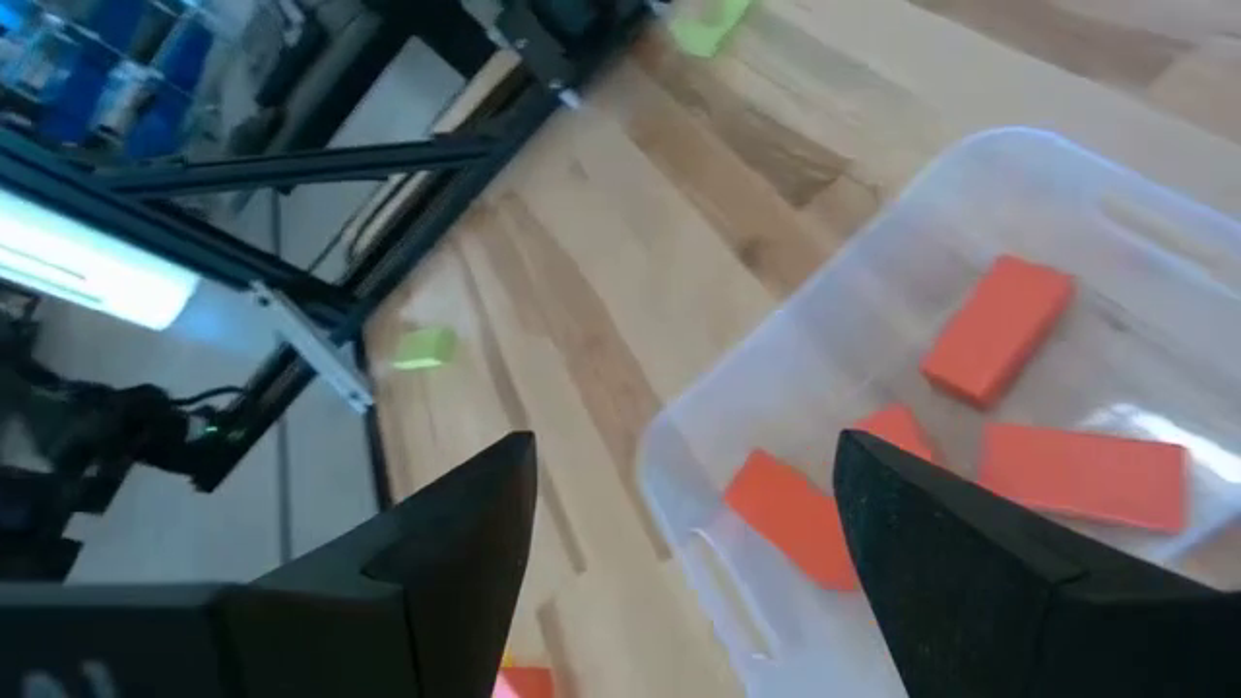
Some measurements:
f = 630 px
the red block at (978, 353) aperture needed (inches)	1.3
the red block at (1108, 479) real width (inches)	1.2
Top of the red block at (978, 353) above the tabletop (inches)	0.8
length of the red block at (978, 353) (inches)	2.5
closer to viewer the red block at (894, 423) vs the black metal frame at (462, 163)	red block
